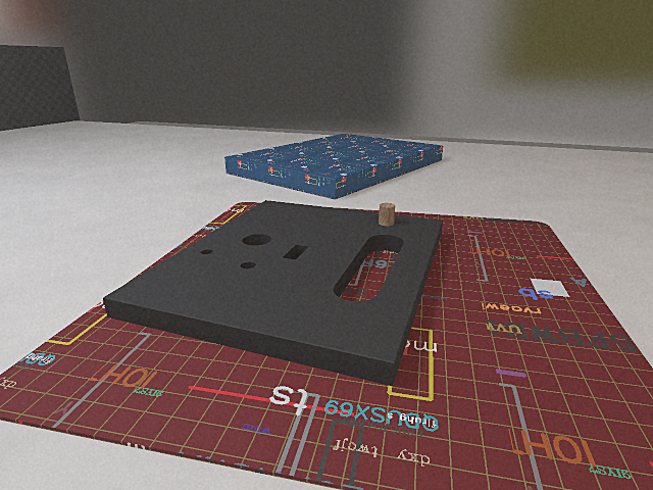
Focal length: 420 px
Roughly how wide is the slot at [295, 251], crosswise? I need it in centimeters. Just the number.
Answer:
1.0
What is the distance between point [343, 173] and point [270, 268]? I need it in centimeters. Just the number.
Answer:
22.7
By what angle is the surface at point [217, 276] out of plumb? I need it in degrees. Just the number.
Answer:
90
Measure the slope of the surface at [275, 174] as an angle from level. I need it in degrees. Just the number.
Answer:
90
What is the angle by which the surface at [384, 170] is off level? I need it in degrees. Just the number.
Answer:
89
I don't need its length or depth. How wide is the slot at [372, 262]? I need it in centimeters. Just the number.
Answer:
2.6
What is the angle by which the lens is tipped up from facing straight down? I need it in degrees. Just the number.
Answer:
67
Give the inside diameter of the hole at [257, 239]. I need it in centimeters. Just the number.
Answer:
2.2
